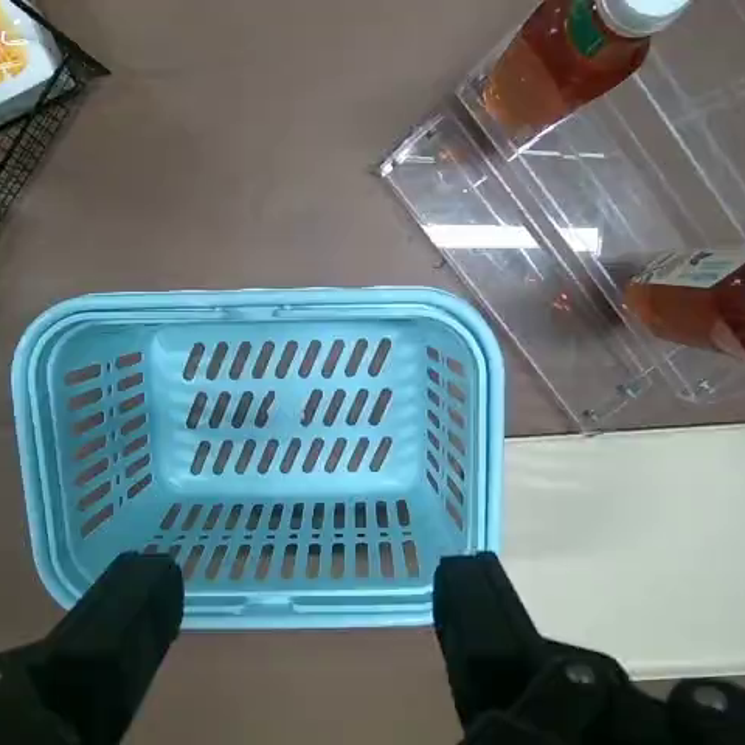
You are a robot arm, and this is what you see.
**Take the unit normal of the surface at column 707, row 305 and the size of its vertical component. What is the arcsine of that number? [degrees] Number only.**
2

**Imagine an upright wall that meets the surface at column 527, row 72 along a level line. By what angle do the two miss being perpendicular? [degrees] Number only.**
90

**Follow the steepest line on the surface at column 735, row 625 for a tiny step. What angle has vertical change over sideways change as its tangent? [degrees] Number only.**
0

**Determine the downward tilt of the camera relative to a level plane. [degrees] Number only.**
81

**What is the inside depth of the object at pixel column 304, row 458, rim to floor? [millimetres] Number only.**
181

